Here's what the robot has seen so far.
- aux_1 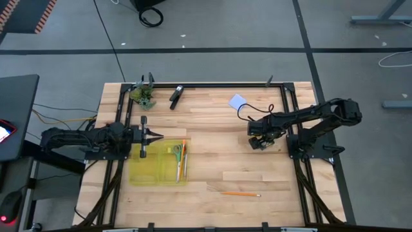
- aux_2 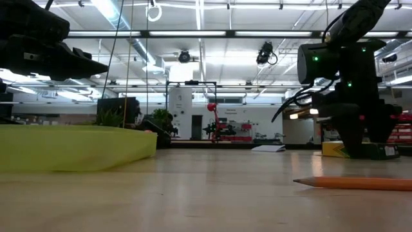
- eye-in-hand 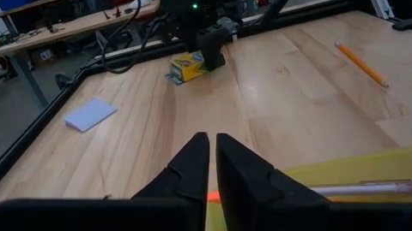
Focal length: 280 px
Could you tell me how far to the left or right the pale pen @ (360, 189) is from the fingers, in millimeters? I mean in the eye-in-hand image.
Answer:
139 to the right
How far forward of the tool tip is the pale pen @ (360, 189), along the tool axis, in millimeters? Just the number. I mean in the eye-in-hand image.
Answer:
105
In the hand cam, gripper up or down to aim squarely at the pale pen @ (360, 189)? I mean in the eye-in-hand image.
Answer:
down
